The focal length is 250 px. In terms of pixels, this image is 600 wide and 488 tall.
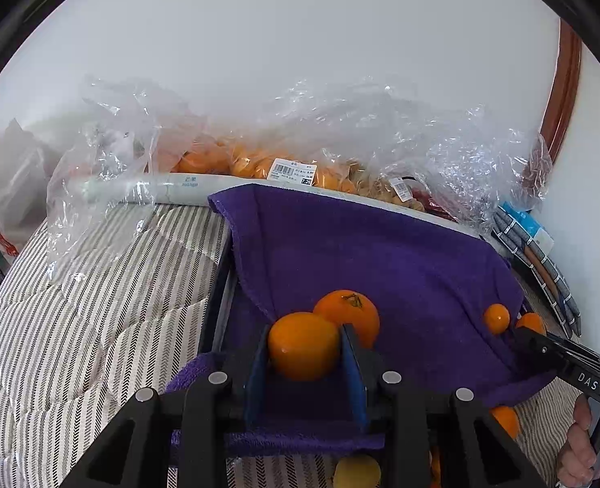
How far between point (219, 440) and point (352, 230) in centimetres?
22.5

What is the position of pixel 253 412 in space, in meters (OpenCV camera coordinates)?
(-0.016, 0.055, 0.068)

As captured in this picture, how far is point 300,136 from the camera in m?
0.335

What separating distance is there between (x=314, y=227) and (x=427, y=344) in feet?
0.482

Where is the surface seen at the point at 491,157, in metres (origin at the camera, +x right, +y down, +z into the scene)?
(0.286, -0.139, 0.276)

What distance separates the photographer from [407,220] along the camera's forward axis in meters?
0.260

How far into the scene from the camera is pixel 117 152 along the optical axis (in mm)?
177

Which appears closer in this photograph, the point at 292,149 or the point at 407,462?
the point at 407,462

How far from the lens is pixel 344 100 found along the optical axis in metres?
0.327

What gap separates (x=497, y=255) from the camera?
0.857ft

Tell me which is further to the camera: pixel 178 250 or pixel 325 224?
pixel 325 224

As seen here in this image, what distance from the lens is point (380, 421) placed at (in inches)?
2.23

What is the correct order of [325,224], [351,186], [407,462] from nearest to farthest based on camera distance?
[407,462] < [325,224] < [351,186]

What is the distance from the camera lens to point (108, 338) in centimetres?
12.1

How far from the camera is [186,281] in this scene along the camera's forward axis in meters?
0.175

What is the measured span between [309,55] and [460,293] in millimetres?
370

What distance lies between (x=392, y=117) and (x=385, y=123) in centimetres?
1.7

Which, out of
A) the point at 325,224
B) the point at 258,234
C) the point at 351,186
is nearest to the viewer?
the point at 258,234

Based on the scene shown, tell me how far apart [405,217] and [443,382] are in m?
0.178

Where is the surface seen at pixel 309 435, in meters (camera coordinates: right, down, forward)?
(0.004, 0.081, 0.083)

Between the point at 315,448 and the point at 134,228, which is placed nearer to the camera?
the point at 315,448

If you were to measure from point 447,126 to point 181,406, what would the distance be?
1.460ft

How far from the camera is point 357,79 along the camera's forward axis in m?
0.318
